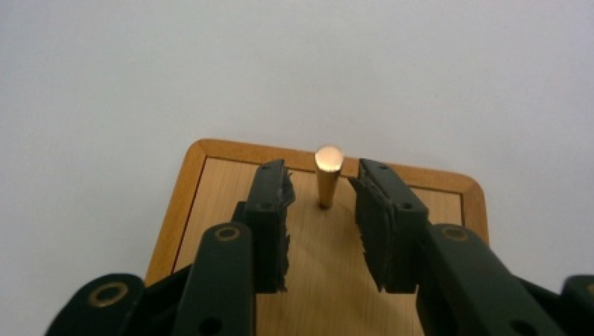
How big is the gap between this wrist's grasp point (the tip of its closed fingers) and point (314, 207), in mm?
10

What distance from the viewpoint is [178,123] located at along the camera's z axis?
156mm

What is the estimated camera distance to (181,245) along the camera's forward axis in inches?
4.50

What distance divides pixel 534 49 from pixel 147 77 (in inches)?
8.85

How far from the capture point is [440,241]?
0.216 ft

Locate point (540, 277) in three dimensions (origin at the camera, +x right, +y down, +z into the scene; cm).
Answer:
(10.5, 4.8, 13.0)

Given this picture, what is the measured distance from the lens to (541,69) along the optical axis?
174 millimetres

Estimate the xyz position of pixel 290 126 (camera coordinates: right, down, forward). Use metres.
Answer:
(-0.003, -0.021, 0.157)

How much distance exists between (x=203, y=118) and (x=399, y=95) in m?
0.105

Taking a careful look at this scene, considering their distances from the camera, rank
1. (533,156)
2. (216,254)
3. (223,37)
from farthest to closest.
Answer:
(223,37), (533,156), (216,254)

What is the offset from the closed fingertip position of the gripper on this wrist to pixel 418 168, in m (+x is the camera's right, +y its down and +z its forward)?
(0.040, -0.006, 0.009)

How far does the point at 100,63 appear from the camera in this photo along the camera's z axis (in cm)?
17.0

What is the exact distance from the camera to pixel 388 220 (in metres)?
0.073

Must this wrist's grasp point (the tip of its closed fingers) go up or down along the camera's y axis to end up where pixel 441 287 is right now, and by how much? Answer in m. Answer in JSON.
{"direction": "down", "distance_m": 0.017}

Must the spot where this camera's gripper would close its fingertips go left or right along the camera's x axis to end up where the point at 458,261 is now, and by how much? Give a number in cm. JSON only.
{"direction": "right", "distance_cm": 2.3}

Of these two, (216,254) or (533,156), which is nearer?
(216,254)

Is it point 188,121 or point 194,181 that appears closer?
point 194,181

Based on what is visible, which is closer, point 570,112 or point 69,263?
point 69,263

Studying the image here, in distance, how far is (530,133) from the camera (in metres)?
0.158

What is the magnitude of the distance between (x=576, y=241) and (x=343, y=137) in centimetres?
11.5

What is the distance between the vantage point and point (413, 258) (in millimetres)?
72

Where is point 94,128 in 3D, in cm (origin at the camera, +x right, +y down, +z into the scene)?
(-10.3, -2.0, 15.4)

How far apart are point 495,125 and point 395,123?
0.053m

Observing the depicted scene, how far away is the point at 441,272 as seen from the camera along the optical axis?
0.060 meters

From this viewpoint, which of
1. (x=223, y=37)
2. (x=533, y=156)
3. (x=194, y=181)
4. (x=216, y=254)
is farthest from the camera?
(x=223, y=37)

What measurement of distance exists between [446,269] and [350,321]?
5.6cm

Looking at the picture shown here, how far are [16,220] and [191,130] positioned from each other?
3.39 inches
